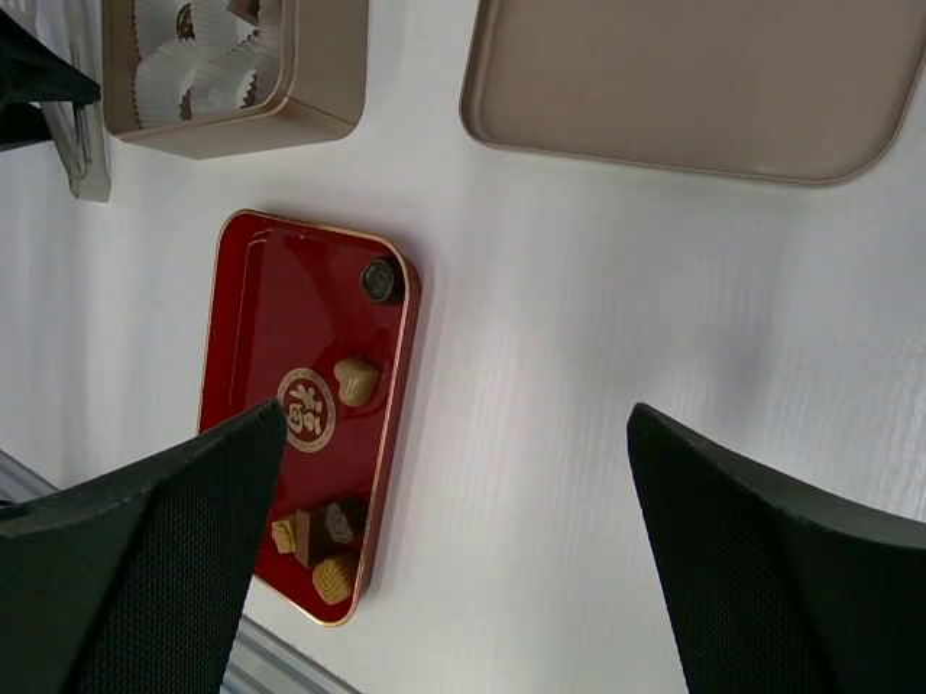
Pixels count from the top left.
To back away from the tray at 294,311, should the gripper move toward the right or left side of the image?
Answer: right
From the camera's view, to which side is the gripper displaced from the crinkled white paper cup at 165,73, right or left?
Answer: right
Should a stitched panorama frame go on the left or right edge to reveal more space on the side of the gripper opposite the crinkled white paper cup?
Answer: right
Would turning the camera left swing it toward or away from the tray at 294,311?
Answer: toward
